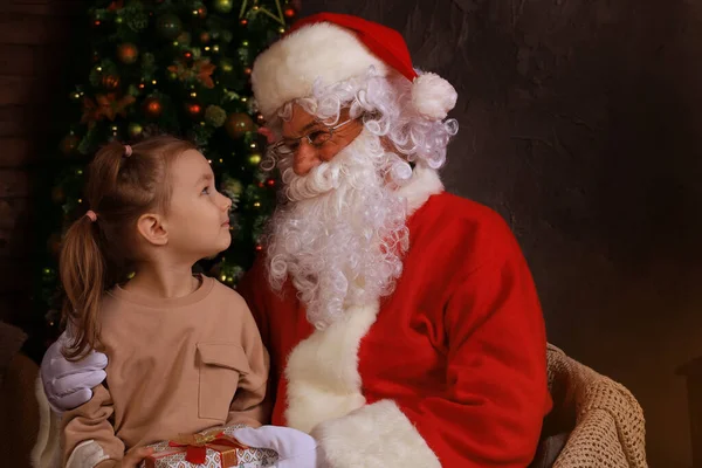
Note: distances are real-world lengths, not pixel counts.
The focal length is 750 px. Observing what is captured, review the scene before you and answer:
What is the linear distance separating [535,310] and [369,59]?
911 millimetres

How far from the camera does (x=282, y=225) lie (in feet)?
7.59

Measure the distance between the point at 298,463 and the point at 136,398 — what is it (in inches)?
18.5

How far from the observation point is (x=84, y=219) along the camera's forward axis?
200 cm

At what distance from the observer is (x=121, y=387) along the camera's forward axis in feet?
6.37

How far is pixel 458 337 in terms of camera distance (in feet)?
6.64

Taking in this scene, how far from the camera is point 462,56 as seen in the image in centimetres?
336

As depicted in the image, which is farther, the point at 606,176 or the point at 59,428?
the point at 606,176

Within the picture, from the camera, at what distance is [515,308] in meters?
1.98

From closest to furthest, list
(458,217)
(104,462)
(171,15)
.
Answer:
(104,462) → (458,217) → (171,15)

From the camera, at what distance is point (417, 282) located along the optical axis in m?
2.12

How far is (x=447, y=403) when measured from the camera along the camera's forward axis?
1.92 meters

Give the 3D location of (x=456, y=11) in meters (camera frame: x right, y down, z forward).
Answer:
(0.48, -1.01, 3.37)

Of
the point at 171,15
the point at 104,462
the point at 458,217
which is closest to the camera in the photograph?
the point at 104,462

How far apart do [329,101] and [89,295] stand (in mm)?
868

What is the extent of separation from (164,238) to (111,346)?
316 mm

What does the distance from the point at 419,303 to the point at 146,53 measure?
5.10 ft

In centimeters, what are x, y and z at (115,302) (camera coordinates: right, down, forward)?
(-64, 18, 201)

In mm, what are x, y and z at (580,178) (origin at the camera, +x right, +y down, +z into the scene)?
(987, -239, 3201)

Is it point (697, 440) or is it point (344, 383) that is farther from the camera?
point (697, 440)

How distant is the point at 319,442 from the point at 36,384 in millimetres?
1401

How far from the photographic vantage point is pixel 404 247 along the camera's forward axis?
2170 mm
